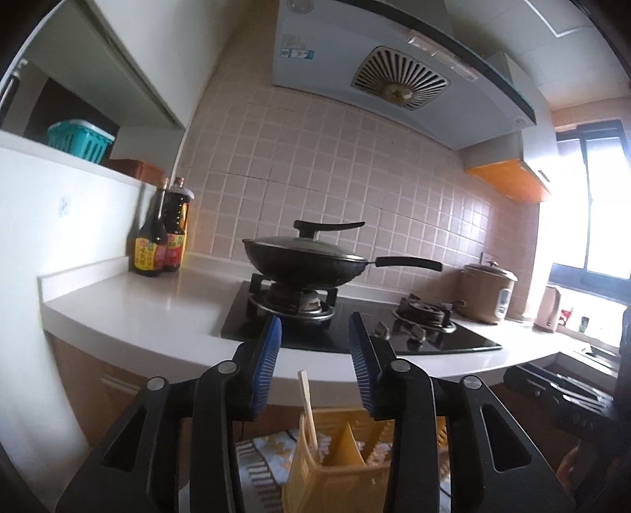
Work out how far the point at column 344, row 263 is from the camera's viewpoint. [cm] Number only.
51.4
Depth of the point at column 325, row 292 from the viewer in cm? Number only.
65.5
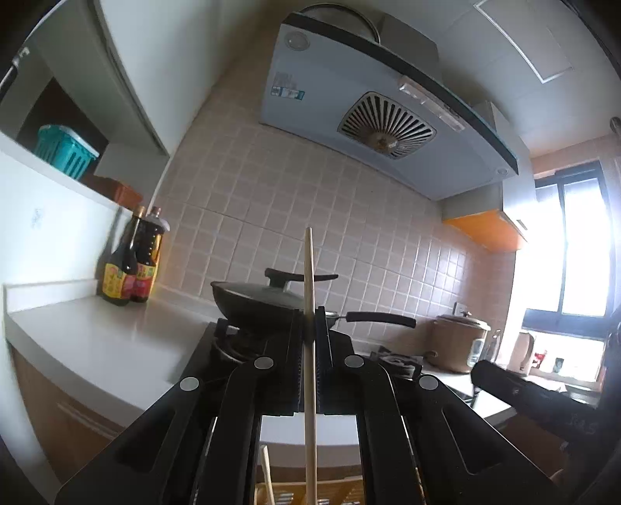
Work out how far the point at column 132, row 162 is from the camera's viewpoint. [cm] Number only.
67.3
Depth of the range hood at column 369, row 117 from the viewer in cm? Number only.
69.8
